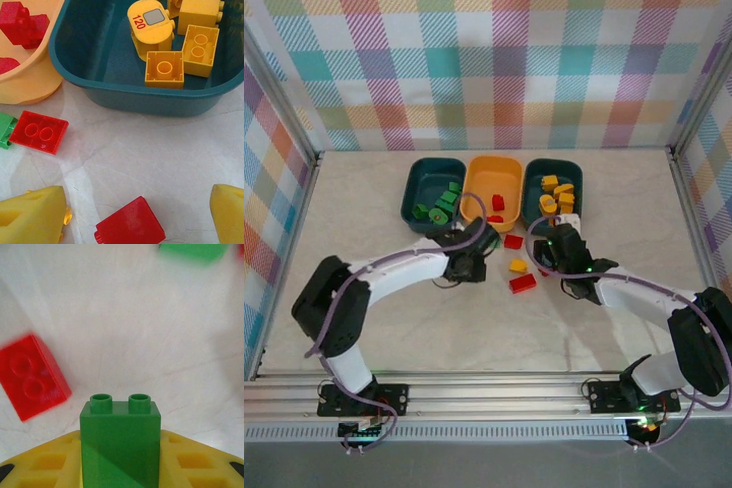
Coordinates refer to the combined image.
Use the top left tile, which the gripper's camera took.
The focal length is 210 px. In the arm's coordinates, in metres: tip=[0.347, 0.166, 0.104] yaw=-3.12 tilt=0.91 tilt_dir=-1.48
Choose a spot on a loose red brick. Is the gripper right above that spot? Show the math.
Loose red brick: at (128, 229)
Where the gripper would land: (145, 204)
Offset right in the image ≈ -0.011 m
Offset up in the image ≈ -0.016 m
Image right, in the arm's axes = (cos(yaw), sin(yaw)) = (cos(-3.12), sin(-3.12)) = (-1.000, -0.022)
Image up, in the arm's axes = (-sin(yaw), cos(yaw)) = (0.022, -1.000)
Move = offset right × image right + offset up × image up = -0.011 × (-1.000, -0.022) + (-0.016) × (0.022, -1.000) = (0.011, 0.016) m
Target = tip + move = (0.347, 0.166) + (0.011, 0.016) = (0.358, 0.182) m
Length of the move = √(0.011² + 0.016²) = 0.019 m
Lined up (within 0.02 m)? 0.019 < 0.02, so yes
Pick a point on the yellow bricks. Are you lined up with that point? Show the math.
Yellow bricks: at (164, 69)
Where the gripper would land: (145, 204)
Offset right in the image ≈ 0.020 m
Offset up in the image ≈ 0.109 m
Image right, in the arm's axes = (cos(yaw), sin(yaw)) = (cos(-3.12), sin(-3.12)) = (-1.000, -0.022)
Image up, in the arm's axes = (-sin(yaw), cos(yaw)) = (0.022, -1.000)
Move = offset right × image right + offset up × image up = 0.020 × (-1.000, -0.022) + 0.109 × (0.022, -1.000) = (-0.018, -0.109) m
Target = tip + move = (0.347, 0.166) + (-0.018, -0.109) = (0.329, 0.057) m
Length of the move = √((-0.018)² + (-0.109)²) = 0.110 m
Lined up (within 0.02 m)? 0.110 ≥ 0.02, so no
